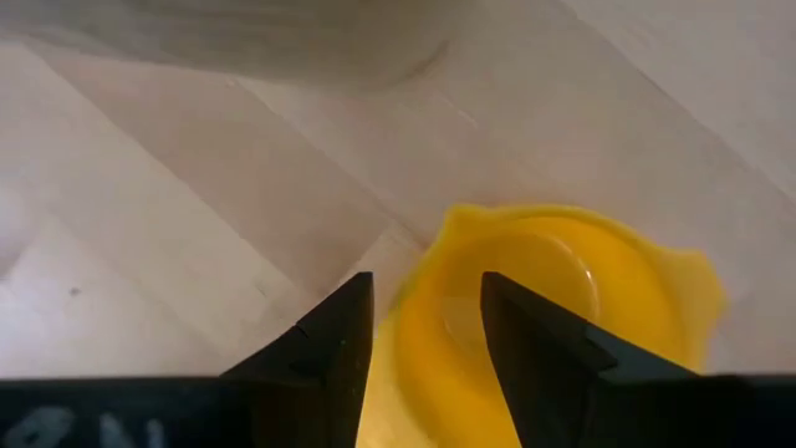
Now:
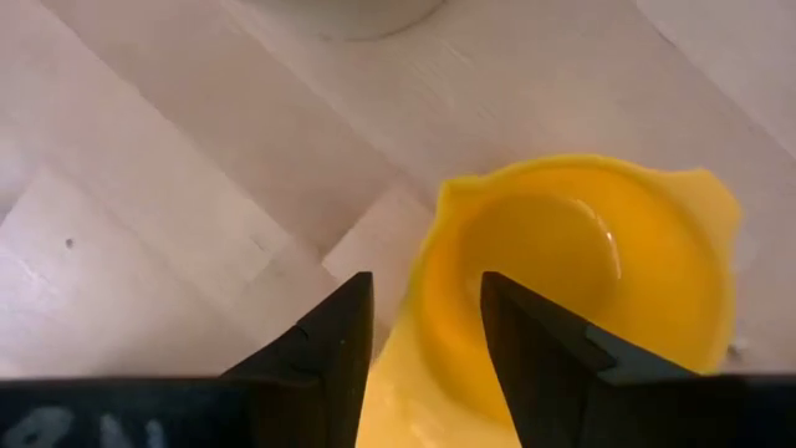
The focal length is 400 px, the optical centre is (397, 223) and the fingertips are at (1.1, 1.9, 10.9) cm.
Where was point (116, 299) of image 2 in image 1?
[121, 344]
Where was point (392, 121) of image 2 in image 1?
[388, 170]
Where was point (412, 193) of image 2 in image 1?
[408, 237]
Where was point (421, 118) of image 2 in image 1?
[416, 167]
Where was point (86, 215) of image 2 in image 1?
[87, 265]
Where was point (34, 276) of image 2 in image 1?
[41, 325]
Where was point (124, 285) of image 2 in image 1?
[129, 331]
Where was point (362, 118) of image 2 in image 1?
[359, 168]
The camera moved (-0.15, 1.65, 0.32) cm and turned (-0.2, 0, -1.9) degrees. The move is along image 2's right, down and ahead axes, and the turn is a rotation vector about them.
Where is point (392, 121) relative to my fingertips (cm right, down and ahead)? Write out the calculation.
Match in image 1: (388, 170)
Lens distortion: small
Without the rotation = (388, 170) rotated by (0.2, 0, 1.9) degrees = (390, 168)
Disparity in y = 168 − 121 = 47 px
Pixels from centre = 168 − 223 = -55 px
Depth = (focal length × move down − pixels from centre × move ahead) / disparity = (400 × 1.65 − (-55) × 0.32) / 47 = (660 − (-17.6)) / 47 = 677.6 / 47 = 14.4 cm
Right of the camera = (x − centre x) × depth / focal length = (392 − 397) × 14.4 / 400 = -0.2 cm
Down from the camera = (y − centre y) × depth / focal length = (121 − 223) × 14.4 / 400 = -3.7 cm
From the fingertips = (right, down, depth) − fingertips = (-0.2, -3.7, 14.4) − (1.1, 1.9, 10.9) = (-1.3, -5.6, 3.5) cm
If I closed now, would that point be between the fingertips? no
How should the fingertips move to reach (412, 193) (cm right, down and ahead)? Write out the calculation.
Match in image 1: (408, 237)
Lens distortion: small
Without the rotation = (408, 237) rotated by (0.2, 0, 1.9) degrees = (408, 236)
Disparity in y = 236 − 193 = 43 px
Pixels from centre = 236 − 223 = 13 px
Depth = (focal length × move down − pixels from centre × move ahead) / disparity = (400 × 1.65 − 13 × 0.32) / 43 = (660 − 4.16) / 43 = 655.84 / 43 = 15.3 cm
Right of the camera = (x − centre x) × depth / focal length = (412 − 397) × 15.3 / 400 = 0.6 cm
Down from the camera = (y − centre y) × depth / focal length = (193 − 223) × 15.3 / 400 = -1.1 cm
From the fingertips = (right, down, depth) − fingertips = (0.6, -1.1, 15.3) − (1.1, 1.9, 10.9) = (-0.5, -3.0, 4.4) cm
If I closed now, would that point be between the fingertips? no
